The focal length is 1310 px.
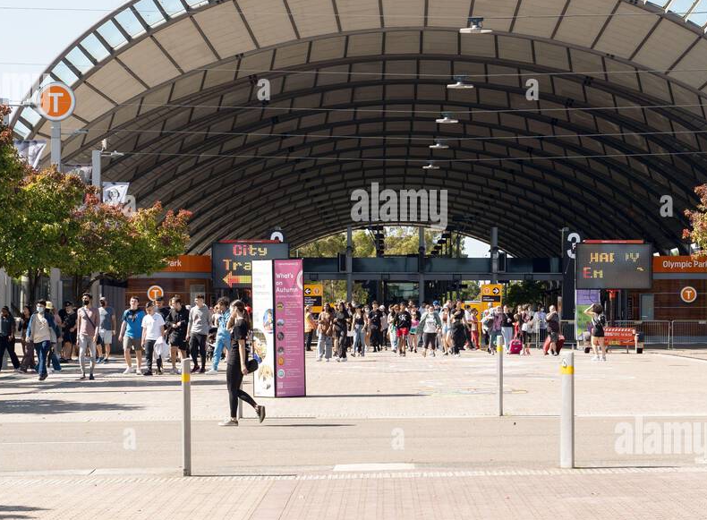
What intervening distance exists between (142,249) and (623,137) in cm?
2694

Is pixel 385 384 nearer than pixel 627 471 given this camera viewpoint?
No

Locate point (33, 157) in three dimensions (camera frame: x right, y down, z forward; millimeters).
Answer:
(-10999, -3513, 45445)

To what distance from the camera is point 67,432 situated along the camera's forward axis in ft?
59.5

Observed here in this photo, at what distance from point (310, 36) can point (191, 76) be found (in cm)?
580

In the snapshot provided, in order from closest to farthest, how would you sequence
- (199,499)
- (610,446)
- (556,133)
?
1. (199,499)
2. (610,446)
3. (556,133)

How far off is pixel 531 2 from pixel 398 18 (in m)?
5.38

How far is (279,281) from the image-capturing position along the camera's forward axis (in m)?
23.8

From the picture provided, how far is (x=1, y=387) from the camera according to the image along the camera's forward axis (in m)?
28.5

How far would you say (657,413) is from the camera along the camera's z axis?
20.6 meters

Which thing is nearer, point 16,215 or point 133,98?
point 16,215

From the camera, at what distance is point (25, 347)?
3472cm

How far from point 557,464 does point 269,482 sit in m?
3.27

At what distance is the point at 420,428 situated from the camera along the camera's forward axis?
1858 centimetres

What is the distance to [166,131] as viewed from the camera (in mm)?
63020

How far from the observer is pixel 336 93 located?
64314mm

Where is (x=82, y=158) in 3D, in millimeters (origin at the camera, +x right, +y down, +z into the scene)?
(-12656, -4735, 61722)

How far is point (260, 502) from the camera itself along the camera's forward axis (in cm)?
1115

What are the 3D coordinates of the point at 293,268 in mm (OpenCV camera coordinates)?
(-1095, 162, 23852)

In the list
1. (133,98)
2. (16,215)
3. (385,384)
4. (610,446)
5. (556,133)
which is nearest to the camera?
(610,446)

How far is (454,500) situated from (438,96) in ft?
183

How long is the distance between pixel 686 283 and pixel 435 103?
1665 cm

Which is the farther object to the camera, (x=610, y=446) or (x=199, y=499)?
(x=610, y=446)
